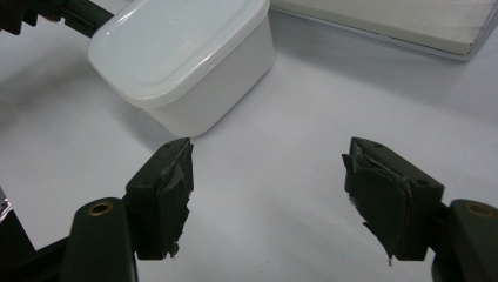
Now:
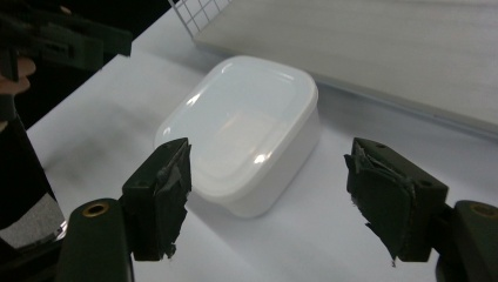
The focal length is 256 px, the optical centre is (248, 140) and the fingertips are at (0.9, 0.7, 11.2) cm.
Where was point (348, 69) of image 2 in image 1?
out of view
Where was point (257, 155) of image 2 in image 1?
[195, 59]
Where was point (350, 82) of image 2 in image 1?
[306, 6]
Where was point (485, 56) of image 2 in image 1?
out of view
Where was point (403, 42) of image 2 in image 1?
out of view
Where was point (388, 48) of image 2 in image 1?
out of view
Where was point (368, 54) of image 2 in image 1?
out of view
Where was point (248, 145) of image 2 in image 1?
[185, 50]
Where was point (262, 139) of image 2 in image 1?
[201, 44]
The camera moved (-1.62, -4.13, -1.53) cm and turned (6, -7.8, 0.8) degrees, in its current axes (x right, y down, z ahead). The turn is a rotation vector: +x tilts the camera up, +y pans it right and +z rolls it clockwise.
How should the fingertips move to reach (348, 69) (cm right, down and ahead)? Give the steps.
Same point in image 1: out of view, so can't triangulate
Depth by eye ≈ 25.2 cm
Right of the camera = (x − centre x) × depth ÷ focal length = (348 − 248) × 25.2 ÷ 256 = 9.8 cm
Down from the camera = (y − centre y) × depth ÷ focal length = (69 − 140) × 25.2 ÷ 256 = -7.0 cm
From the fingertips = (right, down, depth) − fingertips = (9.8, -7.0, 25.2) − (0.9, 0.7, 11.2) = (8.9, -7.7, 14.0) cm
Between the fingers? no
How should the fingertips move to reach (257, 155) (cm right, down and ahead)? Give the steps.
Same point in image 1: (195, 59)
Lens distortion: small
With the camera's turn undone = (195, 59) rotated by (-6, 7.8, -0.8) degrees = (231, 89)
Shift in y = 89 − 155 = -66 px
Pixels from centre = 89 − 140 = -51 px
Depth = (focal length × move down − pixels from centre × move ahead) ÷ shift = (256 × (-4.13) − (-51) × (-1.53)) ÷ (-66) = (-1057.28 − 78.03) ÷ (-66) = -1135.31 ÷ (-66) = 17.2 cm
Right of the camera = (x − centre x) × depth ÷ focal length = (257 − 248) × 17.2 ÷ 256 = 0.6 cm
Down from the camera = (y − centre y) × depth ÷ focal length = (155 − 140) × 17.2 ÷ 256 = 1.0 cm
From the fingertips = (right, down, depth) − fingertips = (0.6, 1.0, 17.2) − (0.9, 0.7, 11.2) = (-0.3, 0.3, 6.0) cm
Between the fingers? no
